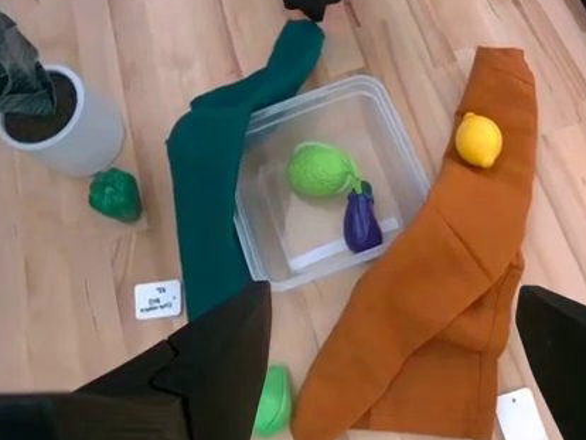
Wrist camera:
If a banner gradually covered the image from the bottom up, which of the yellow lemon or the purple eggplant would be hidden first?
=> The purple eggplant.
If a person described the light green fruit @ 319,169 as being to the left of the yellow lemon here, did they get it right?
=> Yes.
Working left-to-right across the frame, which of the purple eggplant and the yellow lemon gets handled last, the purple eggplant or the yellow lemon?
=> The yellow lemon.
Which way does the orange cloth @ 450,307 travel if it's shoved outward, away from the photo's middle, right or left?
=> Right.
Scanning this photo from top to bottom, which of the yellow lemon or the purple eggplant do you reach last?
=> The purple eggplant.
